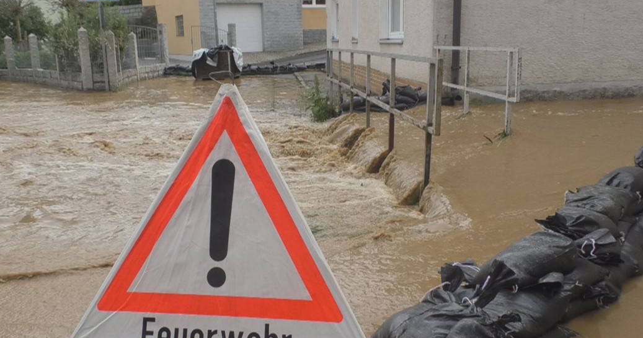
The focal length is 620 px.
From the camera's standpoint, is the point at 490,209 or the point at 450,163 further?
the point at 450,163

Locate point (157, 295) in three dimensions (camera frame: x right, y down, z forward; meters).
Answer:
(-0.59, 0.45, 2.22)

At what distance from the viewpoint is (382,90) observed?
10289 millimetres

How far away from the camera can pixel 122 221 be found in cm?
562

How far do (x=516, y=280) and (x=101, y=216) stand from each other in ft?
13.8

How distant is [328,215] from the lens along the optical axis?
5421 millimetres

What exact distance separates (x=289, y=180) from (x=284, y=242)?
4.68m

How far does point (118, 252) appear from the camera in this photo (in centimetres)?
474

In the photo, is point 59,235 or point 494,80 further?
point 494,80

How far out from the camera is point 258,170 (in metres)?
2.27

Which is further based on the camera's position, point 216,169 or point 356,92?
point 356,92

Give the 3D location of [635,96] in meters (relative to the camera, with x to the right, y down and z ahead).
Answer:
(4.49, -1.04, 8.97)

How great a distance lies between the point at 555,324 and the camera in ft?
9.23

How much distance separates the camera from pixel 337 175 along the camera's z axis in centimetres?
708

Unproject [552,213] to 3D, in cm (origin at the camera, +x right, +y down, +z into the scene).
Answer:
(166, 32, 450)

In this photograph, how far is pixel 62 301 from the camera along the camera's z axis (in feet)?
12.3

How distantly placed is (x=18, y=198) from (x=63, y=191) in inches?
17.8

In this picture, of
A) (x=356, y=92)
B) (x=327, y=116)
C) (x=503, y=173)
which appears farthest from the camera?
(x=327, y=116)

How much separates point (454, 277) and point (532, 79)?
703 centimetres

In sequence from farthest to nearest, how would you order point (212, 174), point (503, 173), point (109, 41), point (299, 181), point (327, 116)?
point (109, 41)
point (327, 116)
point (299, 181)
point (503, 173)
point (212, 174)

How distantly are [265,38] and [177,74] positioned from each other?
337 inches

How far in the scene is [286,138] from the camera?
30.4 ft

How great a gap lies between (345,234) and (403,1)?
668cm
